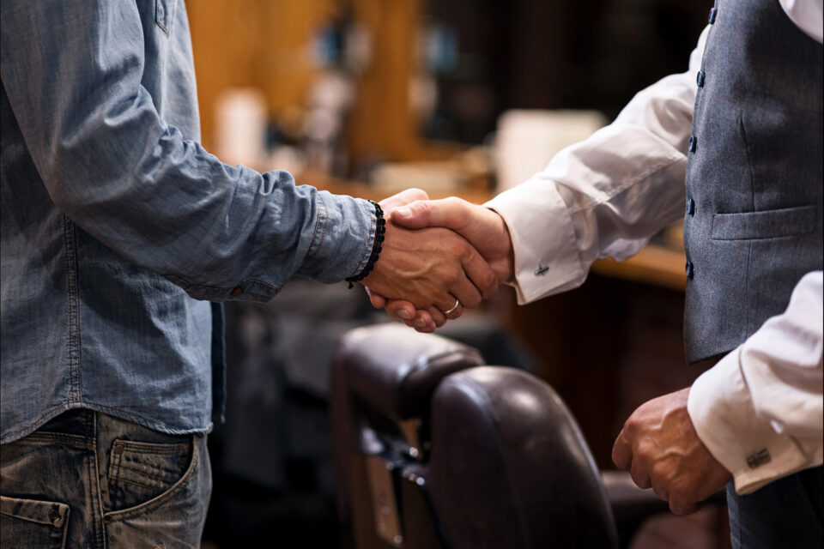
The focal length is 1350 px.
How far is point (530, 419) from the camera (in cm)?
120.2
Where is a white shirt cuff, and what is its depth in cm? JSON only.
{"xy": [740, 429], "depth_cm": 102.7}
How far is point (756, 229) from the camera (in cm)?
106.0
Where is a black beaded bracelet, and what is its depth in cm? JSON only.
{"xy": [374, 246], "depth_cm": 121.2}
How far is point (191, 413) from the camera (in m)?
1.156
